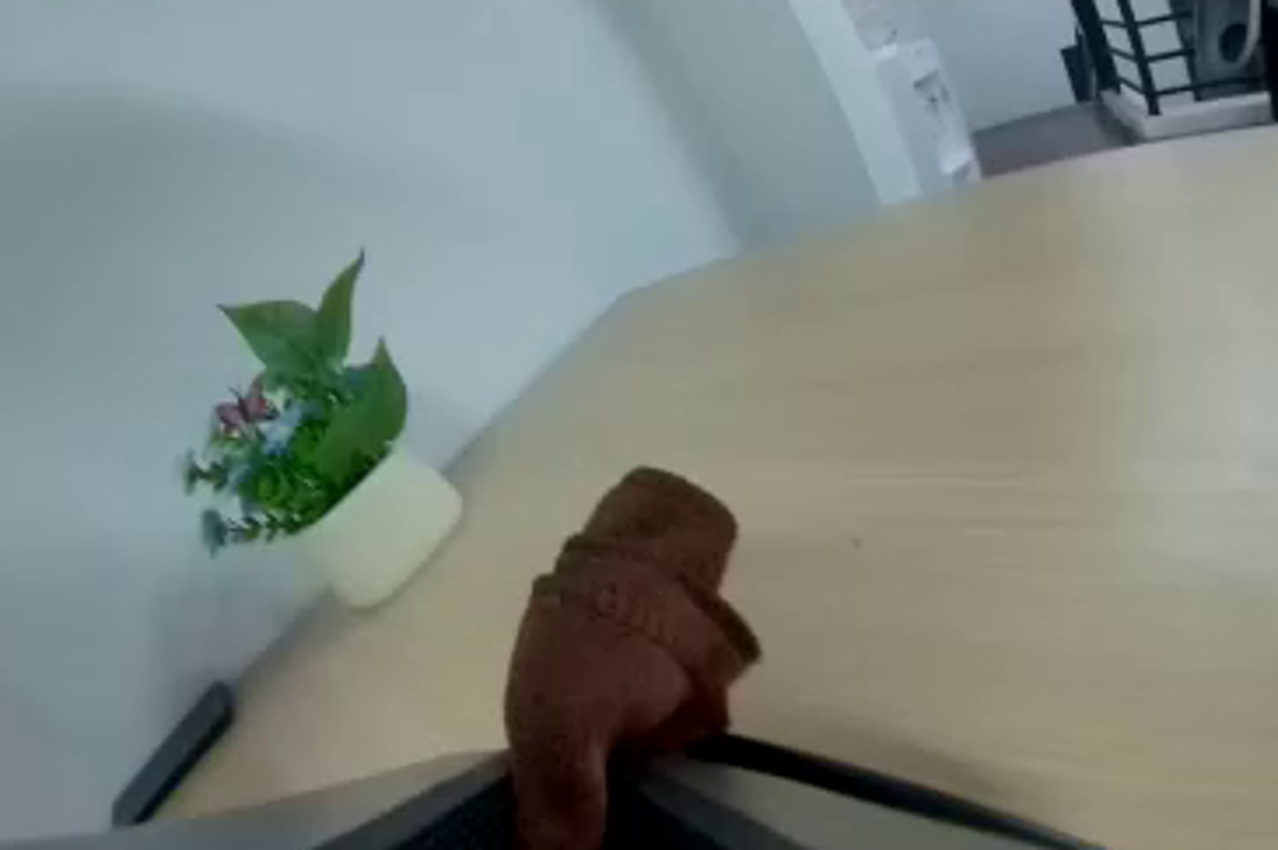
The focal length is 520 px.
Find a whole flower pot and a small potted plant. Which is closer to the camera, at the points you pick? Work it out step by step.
Whole flower pot: at (390, 522), depth: about 36.5 cm
Small potted plant: at (299, 459), depth: about 32.8 cm
Comparison: 32.8 < 36.5
Closer to the camera: small potted plant
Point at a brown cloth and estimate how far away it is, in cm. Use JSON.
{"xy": [631, 652], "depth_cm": 9.6}
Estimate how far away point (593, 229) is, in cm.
71.1
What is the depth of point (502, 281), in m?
0.61
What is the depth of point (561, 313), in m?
0.66
